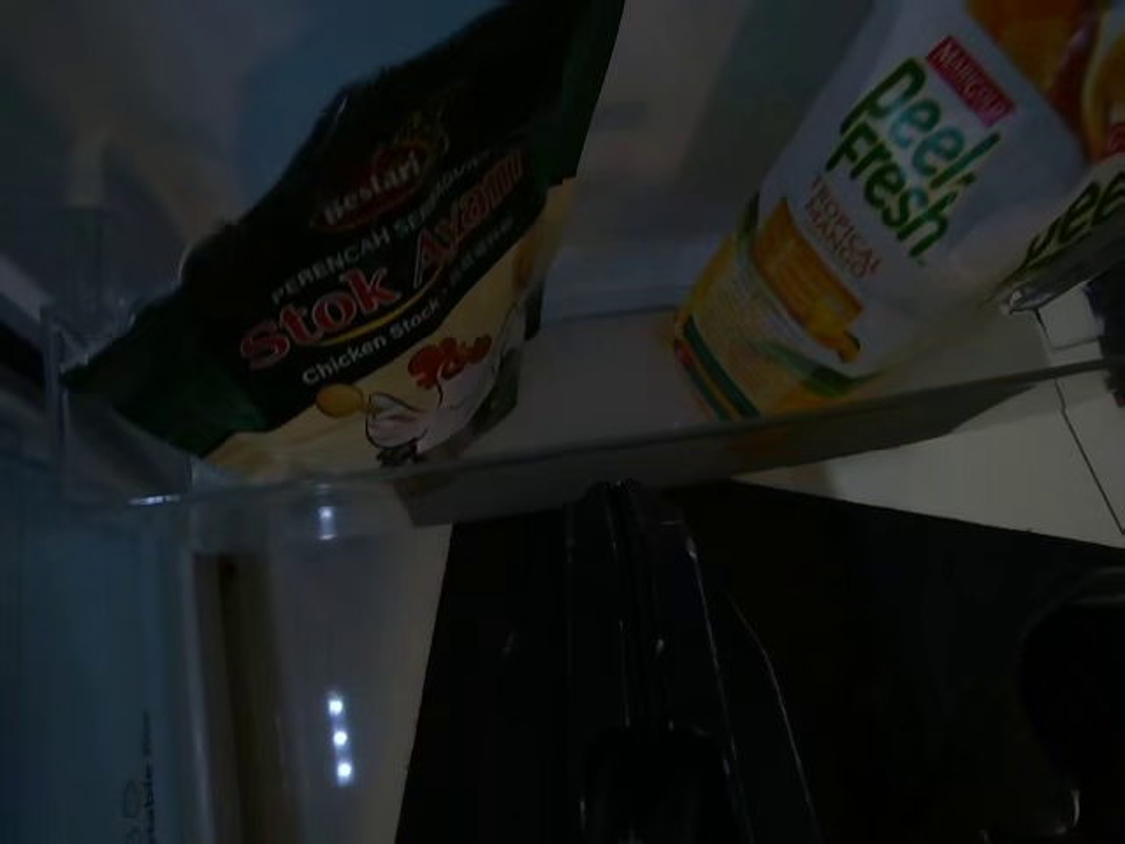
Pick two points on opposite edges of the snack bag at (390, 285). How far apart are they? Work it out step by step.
Physical size ≈ 14.3 cm
Edges: (216, 463), (604, 68)
Size in the image = sqrt((604 - 216)^2 + (463 - 68)^2) = 554 px
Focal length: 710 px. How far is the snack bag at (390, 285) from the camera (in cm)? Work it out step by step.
Depth = focal length * physical size / size in the image = 710 * 14.3 / 554 = 18.3 cm
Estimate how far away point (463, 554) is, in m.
0.597
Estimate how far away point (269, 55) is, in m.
0.179
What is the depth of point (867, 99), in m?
0.160
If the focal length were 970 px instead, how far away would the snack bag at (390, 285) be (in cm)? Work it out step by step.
Depth = focal length * physical size / size in the image = 970 * 14.3 / 554 = 25.0 cm
